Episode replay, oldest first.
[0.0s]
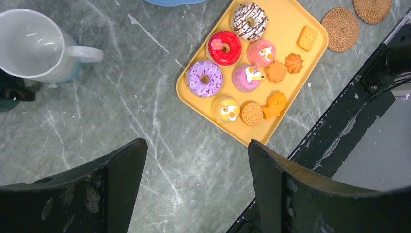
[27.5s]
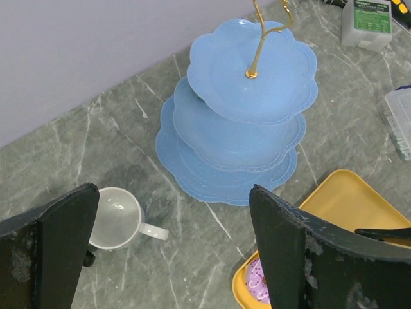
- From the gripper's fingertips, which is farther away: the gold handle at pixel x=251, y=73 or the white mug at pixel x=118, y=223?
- the white mug
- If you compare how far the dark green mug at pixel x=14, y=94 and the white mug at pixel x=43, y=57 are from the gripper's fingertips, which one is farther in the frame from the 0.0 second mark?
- the white mug
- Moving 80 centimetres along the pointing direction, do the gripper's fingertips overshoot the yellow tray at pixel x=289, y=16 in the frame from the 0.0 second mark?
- yep
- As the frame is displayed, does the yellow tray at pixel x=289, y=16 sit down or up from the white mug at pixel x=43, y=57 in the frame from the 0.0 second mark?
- up
